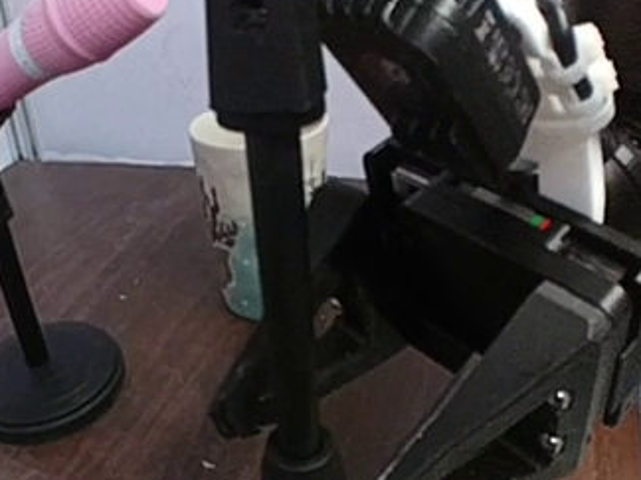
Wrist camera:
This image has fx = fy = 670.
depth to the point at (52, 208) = 66.3 centimeters.
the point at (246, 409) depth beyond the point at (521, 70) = 4.5 centimeters.
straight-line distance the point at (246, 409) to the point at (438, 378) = 25.5 centimeters.
